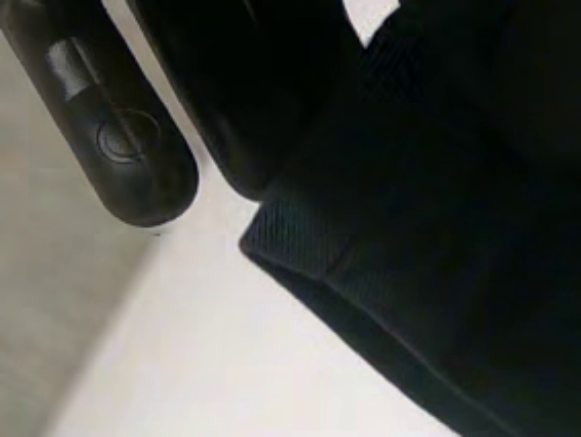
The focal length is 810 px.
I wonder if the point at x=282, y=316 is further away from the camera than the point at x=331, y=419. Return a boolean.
True
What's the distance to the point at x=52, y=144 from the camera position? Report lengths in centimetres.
73.0cm
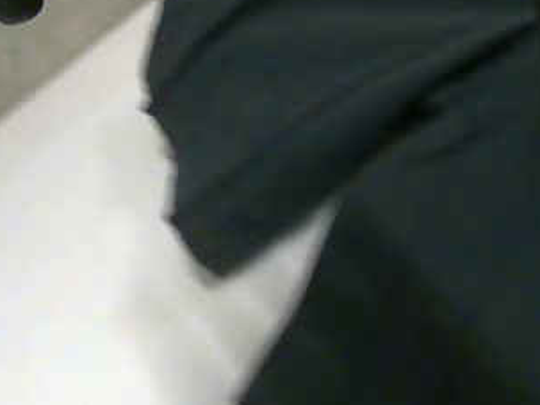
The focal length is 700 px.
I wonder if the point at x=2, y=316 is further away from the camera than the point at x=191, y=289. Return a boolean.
True
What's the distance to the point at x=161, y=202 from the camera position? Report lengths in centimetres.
44.0cm
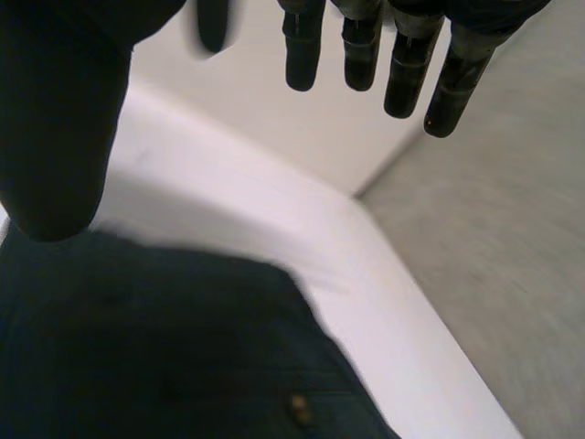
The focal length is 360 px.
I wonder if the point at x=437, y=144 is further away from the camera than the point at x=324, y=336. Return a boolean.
True
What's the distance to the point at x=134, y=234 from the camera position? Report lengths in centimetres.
33.4cm
